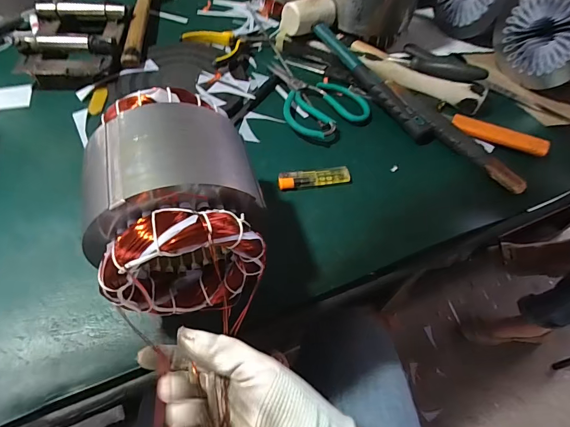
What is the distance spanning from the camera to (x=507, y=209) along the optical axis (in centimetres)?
46.5

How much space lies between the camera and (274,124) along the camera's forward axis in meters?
0.51

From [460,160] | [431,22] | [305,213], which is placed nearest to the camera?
[305,213]

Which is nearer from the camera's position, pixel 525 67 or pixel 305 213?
pixel 305 213

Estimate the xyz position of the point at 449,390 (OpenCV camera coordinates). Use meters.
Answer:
(0.461, 0.497, 1.053)

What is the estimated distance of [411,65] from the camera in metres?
0.55

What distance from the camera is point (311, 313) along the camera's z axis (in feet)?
1.26

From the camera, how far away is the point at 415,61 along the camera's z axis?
55.1 centimetres

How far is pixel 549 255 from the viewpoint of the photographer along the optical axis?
3.580 ft

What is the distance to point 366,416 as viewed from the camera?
47.6cm

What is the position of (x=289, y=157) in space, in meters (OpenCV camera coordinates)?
(0.005, -0.074, 0.483)

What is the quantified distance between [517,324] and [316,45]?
102.8 cm

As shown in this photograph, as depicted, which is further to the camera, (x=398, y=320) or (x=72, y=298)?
(x=398, y=320)

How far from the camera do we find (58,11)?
0.57 meters

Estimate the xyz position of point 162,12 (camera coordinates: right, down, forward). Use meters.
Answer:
(-0.225, -0.368, 0.663)

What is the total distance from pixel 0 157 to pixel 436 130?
1.871 feet

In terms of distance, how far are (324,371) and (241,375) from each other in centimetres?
31.4

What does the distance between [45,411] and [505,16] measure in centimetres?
77.7

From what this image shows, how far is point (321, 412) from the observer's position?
0.27 meters

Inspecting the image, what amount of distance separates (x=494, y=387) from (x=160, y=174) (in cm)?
119.8

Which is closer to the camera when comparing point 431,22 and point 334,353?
point 334,353

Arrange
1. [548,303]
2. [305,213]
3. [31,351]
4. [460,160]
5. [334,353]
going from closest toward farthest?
[31,351] → [305,213] → [460,160] → [334,353] → [548,303]

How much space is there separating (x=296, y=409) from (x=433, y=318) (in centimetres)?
100.0
